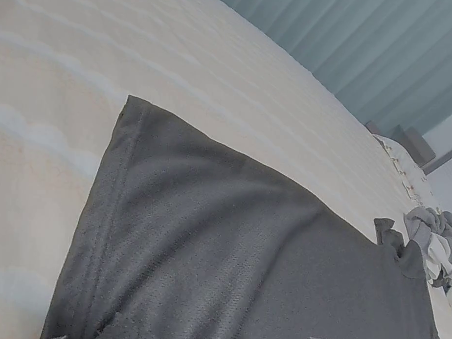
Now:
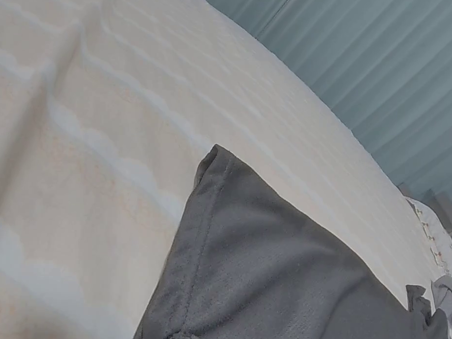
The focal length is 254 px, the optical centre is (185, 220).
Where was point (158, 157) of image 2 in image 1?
[70, 118]
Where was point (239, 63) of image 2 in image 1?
[177, 13]
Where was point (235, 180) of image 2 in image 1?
[154, 129]
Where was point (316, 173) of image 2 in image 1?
[264, 114]
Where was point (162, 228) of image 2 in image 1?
[73, 186]
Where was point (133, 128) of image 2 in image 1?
[43, 94]
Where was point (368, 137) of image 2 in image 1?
[330, 78]
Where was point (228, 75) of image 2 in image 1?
[162, 26]
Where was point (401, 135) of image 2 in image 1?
[363, 73]
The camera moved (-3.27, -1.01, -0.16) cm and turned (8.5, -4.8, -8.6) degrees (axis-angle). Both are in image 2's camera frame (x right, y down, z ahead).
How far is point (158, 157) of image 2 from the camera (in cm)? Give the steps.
Match in image 1: (70, 118)
Lens distortion: too large to triangulate
Estimated depth ≈ 15.7 cm
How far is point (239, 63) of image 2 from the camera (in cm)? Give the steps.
Match in image 1: (177, 13)
Lens distortion: too large to triangulate
Estimated depth ≈ 44.0 cm
